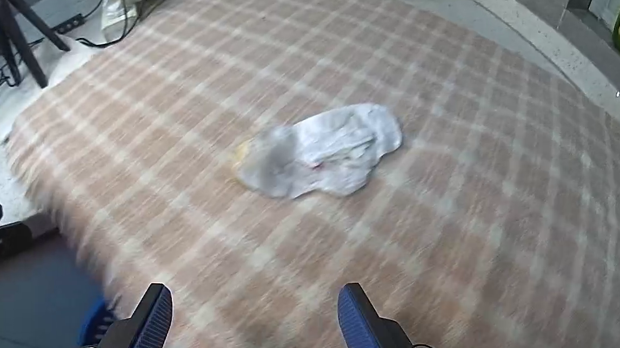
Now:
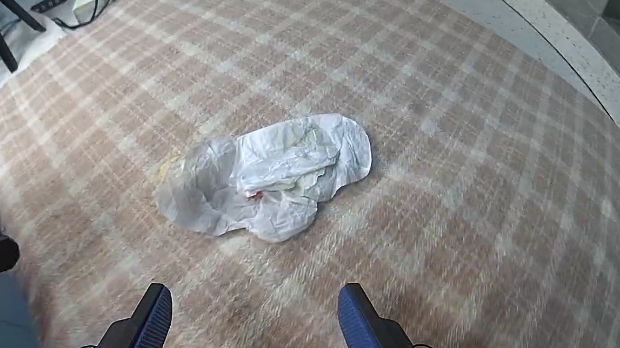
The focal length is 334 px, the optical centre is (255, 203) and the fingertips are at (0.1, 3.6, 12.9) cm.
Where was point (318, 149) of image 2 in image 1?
[359, 129]
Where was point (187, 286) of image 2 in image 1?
[277, 239]
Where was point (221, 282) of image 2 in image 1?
[307, 230]
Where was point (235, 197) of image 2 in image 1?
[301, 169]
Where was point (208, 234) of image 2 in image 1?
[285, 198]
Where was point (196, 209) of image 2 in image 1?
[272, 180]
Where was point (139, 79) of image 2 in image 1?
[188, 85]
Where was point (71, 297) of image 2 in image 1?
[161, 266]
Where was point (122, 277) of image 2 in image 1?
[214, 241]
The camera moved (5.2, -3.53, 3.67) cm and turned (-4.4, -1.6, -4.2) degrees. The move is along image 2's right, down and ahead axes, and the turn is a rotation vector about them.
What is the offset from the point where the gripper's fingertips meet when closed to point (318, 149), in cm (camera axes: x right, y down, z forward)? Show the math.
Match in image 1: (359, 129)
Lens distortion: too large to triangulate
Estimated depth ≈ 19.0 cm
Right of the camera = (x - centre x) × depth / focal length = (318 - 255) × 19.0 / 334 = 3.6 cm
Down from the camera = (y - centre y) × depth / focal length = (149 - 203) × 19.0 / 334 = -3.1 cm
Offset = (right, down, depth) - fingertips = (3.6, -3.1, 19.0) - (0.1, 3.6, 12.9) = (3.5, -6.7, 6.1) cm
Between the fingers? no
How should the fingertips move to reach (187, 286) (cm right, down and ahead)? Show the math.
Match in image 1: (277, 239)
Lens distortion: small
Without the rotation = (277, 239) rotated by (4.4, 1.6, 4.2) degrees = (284, 215)
Disparity in x = 284 - 187 = 97 px
Pixels from centre = 284 - 255 = 29 px
Depth = (focal length × move right - pixels from centre × move ahead) / disparity = (334 × 5.2 - 29 × 3.67) / 97 = (1736.8 - 106.43) / 97 = 1630.37 / 97 = 16.8 cm
Right of the camera ≈ -3.5 cm
Down from the camera ≈ 4.4 cm
Offset = (right, down, depth) - fingertips = (-3.5, 4.4, 16.8) - (0.1, 3.6, 12.9) = (-3.6, 0.8, 3.9) cm
Between the fingers? no
